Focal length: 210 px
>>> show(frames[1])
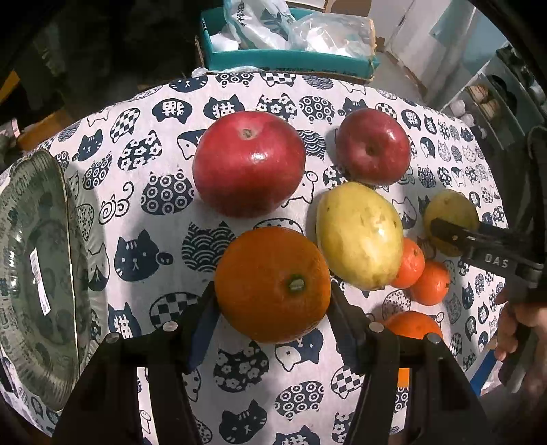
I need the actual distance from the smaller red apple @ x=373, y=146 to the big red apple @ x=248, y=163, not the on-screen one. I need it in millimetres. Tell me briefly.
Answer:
Roughly 108 millimeters in a straight line.
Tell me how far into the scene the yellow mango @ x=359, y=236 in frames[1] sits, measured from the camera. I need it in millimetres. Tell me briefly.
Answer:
Looks like 120 millimeters.
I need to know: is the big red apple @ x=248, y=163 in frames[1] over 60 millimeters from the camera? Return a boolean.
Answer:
true
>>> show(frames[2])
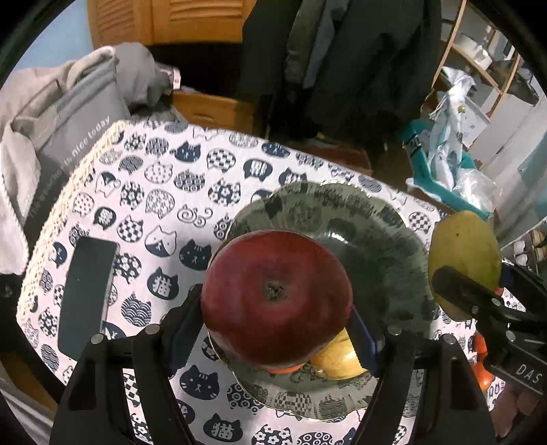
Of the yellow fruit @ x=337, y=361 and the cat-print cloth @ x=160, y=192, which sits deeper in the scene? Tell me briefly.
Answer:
Probably the cat-print cloth.
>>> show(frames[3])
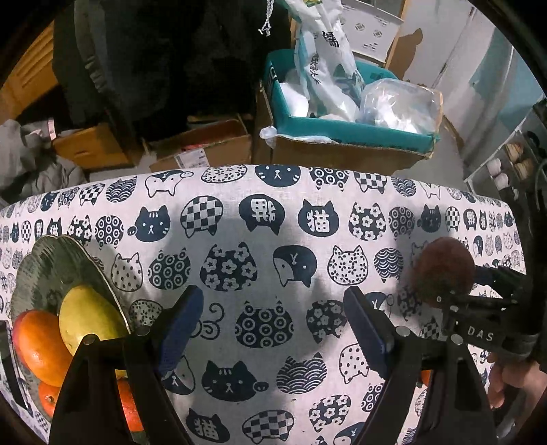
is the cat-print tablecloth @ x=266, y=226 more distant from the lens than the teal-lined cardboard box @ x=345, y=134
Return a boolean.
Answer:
false
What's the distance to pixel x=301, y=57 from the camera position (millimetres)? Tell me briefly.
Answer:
Estimated at 257 millimeters.
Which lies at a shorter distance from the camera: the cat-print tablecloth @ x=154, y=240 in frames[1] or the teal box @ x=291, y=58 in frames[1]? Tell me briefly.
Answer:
The cat-print tablecloth is the nearer one.
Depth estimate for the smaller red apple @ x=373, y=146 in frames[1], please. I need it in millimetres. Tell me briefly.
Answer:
Looks like 146 millimeters.
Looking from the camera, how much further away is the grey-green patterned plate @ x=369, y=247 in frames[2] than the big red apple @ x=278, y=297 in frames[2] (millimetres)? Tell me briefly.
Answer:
About 176 millimeters further away.
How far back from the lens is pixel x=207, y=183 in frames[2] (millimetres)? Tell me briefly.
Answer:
I'd estimate 259 millimeters.
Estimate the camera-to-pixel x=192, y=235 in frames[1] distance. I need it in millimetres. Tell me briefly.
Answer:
Close to 136 millimeters.
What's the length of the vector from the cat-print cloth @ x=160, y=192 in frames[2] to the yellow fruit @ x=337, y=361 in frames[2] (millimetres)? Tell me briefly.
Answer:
roughly 272 millimeters
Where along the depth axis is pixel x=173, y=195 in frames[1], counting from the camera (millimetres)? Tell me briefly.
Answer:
Around 137 millimeters.
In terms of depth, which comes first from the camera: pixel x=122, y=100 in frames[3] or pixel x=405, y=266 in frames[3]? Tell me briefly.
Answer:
Going with pixel x=405, y=266 in frames[3].
